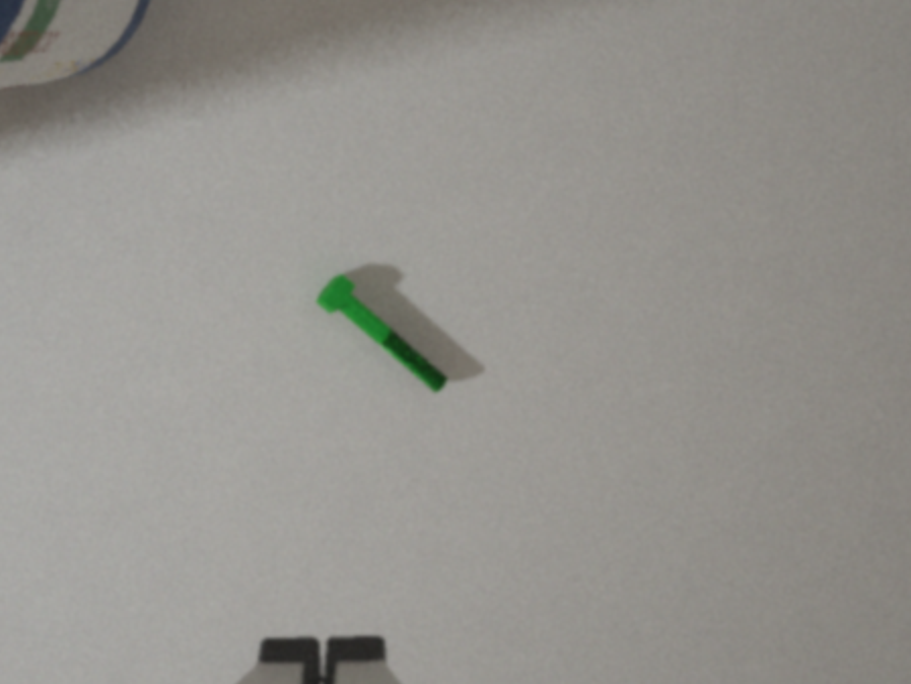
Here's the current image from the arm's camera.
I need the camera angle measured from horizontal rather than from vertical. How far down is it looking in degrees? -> 69
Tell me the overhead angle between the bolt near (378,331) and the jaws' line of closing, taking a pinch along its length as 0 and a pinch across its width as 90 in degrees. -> 44
